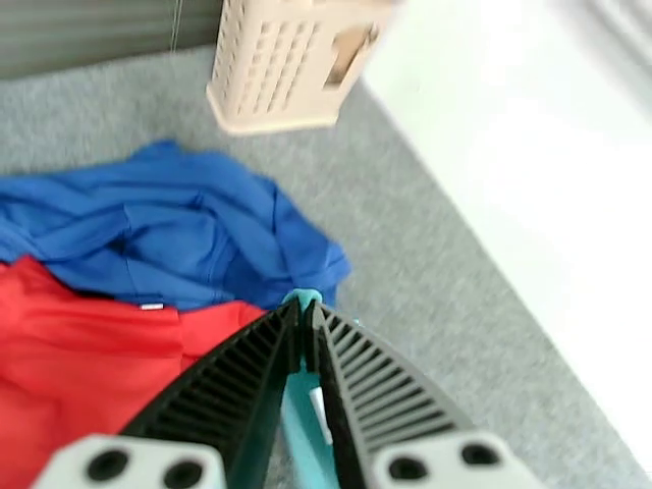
Relative to the camera, the spot at (560, 188) sits at a depth of forty-four centimetres.
Compared with the spot at (41, 210), the spot at (363, 287) is farther from the lens by eleven centimetres.
From the camera's viewpoint, the farther of the spot at (202, 276) and the spot at (380, 116) is the spot at (380, 116).
The camera sees the spot at (452, 20) at a depth of forty-seven centimetres.
The spot at (640, 258) has a depth from the camera of forty-one centimetres.
